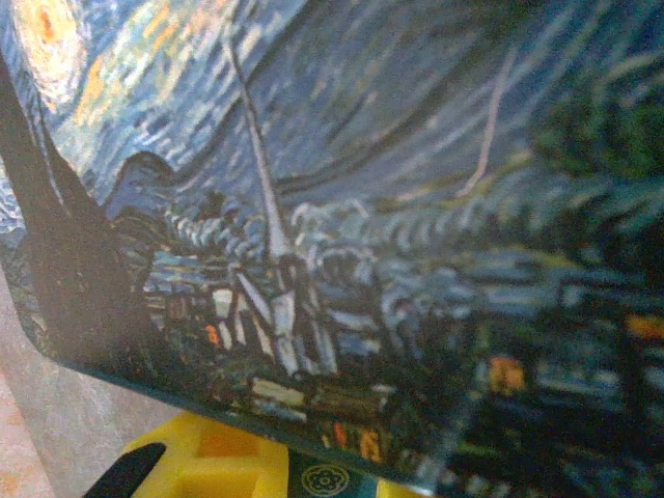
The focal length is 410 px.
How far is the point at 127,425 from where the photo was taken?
28.5 centimetres

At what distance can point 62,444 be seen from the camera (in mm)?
397

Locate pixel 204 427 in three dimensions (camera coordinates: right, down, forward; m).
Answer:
(-0.022, 0.031, 0.068)

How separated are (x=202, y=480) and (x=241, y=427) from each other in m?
0.013

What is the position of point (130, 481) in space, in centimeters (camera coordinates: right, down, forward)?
(-2.8, 3.2, 5.4)

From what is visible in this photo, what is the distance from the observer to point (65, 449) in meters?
0.395

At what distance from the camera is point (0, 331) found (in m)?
0.429

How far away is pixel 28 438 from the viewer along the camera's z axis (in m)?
0.545

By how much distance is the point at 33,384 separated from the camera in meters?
0.404

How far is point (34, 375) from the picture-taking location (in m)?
0.393

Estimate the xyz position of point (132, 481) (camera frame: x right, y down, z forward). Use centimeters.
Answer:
(-2.7, 3.2, 5.4)

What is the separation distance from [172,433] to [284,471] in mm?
22

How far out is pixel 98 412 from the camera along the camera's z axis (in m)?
0.313

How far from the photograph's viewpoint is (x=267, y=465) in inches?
2.31
